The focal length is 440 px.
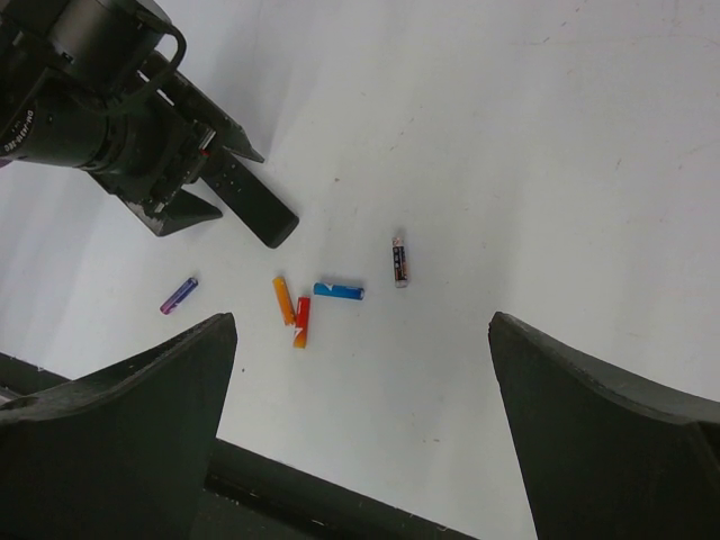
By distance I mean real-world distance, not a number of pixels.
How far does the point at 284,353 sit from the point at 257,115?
24.1cm

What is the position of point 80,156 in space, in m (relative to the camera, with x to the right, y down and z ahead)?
(-0.176, -0.072, 0.269)

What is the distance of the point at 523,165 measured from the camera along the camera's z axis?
0.347 meters

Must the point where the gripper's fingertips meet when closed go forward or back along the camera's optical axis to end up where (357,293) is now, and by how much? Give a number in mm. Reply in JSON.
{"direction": "forward", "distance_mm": 210}

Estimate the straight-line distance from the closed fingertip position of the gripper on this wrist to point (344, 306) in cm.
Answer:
22.2

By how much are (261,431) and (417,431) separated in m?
0.134

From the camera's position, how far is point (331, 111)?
1.365 ft

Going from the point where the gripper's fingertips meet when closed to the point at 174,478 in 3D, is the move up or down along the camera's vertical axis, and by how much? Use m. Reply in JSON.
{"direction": "down", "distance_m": 0.032}

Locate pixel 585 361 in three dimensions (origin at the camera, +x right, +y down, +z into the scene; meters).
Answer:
(0.050, 0.020, 0.099)

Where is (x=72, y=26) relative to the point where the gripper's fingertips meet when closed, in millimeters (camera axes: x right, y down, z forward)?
(-145, -140, 68)

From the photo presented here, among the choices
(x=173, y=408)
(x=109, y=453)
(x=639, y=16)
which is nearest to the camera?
(x=109, y=453)

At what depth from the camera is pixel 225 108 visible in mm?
458

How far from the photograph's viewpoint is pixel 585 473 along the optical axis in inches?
3.37

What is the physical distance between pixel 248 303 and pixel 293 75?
23.1 cm

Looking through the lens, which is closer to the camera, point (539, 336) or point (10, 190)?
point (539, 336)

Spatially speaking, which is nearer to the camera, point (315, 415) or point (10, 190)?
point (315, 415)

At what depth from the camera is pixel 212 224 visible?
432 mm

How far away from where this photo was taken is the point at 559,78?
13.87 inches

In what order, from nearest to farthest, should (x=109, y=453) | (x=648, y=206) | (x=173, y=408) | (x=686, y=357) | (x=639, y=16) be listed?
(x=109, y=453) → (x=173, y=408) → (x=686, y=357) → (x=648, y=206) → (x=639, y=16)

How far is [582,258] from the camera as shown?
320mm

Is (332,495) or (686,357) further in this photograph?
(332,495)

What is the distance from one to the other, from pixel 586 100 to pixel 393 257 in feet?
0.640

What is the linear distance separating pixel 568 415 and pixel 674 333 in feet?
0.846

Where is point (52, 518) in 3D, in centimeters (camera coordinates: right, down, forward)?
(-4.8, 3.8, 6.7)

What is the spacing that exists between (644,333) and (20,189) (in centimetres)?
67.3

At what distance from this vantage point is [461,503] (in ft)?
1.022

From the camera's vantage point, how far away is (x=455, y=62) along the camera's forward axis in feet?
1.265
